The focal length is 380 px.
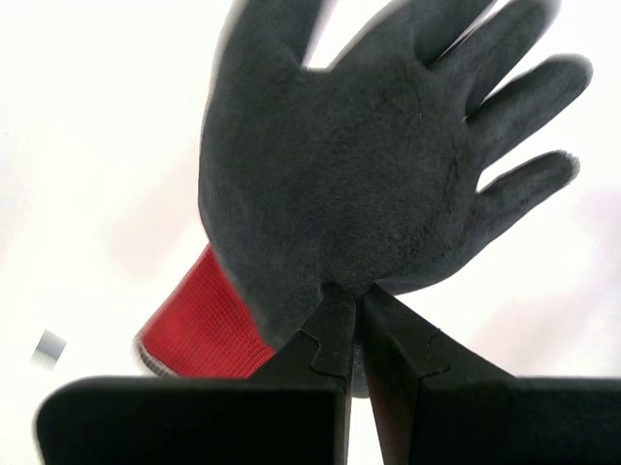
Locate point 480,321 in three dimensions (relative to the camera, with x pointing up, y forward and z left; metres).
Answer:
(-0.074, 0.322, -0.143)

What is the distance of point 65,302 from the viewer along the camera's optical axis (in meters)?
0.34

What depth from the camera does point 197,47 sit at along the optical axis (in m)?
0.31

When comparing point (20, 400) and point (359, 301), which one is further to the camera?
point (20, 400)

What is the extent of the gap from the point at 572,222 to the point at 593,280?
0.175ft

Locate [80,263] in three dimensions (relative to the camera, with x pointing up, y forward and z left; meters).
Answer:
(-0.026, 0.332, 0.206)

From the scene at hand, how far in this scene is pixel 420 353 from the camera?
6.4 cm

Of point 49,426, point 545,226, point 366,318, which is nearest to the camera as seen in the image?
point 49,426

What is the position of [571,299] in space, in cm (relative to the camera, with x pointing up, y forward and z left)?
(-5.6, 31.7, -21.8)

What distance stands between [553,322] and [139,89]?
0.40 meters

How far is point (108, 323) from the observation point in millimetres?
338

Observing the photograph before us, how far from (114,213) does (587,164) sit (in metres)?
0.40

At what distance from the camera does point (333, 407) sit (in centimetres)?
3.3

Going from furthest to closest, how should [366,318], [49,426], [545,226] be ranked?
[545,226] > [366,318] > [49,426]

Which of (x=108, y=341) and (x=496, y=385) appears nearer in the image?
(x=496, y=385)

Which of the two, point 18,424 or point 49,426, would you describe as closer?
point 49,426

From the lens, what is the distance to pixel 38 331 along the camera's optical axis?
34.0cm

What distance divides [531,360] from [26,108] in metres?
0.48

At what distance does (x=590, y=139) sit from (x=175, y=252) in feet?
1.16

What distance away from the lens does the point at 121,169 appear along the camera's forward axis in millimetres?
322

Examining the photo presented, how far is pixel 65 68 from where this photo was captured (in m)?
0.32

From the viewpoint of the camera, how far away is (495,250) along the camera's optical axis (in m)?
0.32

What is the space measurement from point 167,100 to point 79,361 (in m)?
0.25
